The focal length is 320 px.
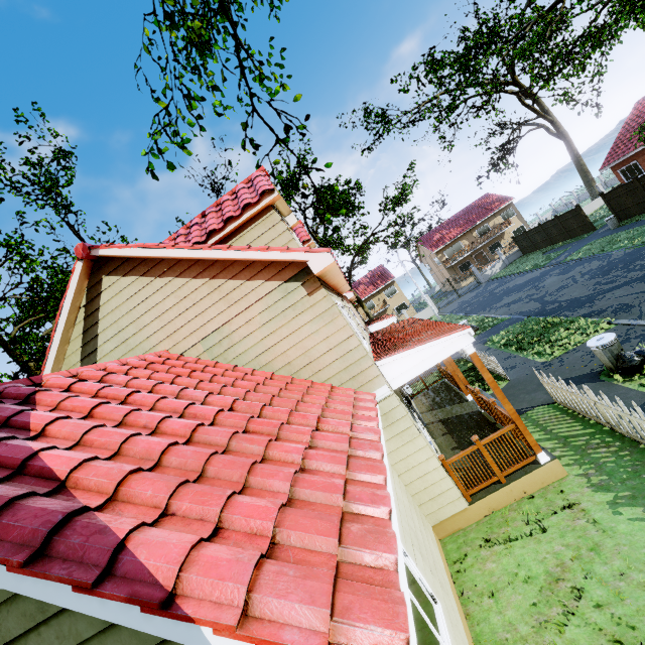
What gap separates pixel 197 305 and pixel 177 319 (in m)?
0.56

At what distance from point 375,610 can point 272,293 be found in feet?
19.1

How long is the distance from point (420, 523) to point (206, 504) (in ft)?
16.9

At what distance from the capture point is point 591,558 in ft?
15.7

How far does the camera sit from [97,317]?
7.52 m

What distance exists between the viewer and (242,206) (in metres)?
7.20

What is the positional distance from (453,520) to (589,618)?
105 inches

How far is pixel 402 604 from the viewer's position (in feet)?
6.09

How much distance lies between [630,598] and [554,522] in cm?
153

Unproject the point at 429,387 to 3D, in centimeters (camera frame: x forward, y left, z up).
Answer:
(1578, -525, -318)

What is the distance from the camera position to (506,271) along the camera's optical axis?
3497 centimetres

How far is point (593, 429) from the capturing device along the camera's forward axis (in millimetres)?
7188

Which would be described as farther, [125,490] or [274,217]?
[274,217]

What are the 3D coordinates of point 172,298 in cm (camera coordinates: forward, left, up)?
(728, 338, 53)

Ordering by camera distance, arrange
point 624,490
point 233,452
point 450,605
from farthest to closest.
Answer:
point 624,490, point 450,605, point 233,452

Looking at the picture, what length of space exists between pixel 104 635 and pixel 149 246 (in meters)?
6.55

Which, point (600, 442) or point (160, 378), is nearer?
point (160, 378)

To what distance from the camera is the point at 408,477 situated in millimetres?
6777

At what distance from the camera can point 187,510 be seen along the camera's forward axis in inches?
94.9

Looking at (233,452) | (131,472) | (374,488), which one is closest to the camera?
(131,472)

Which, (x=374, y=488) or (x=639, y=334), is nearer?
(x=374, y=488)

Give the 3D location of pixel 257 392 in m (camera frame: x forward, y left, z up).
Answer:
(5.65, 1.14, -1.23)

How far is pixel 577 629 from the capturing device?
13.6ft
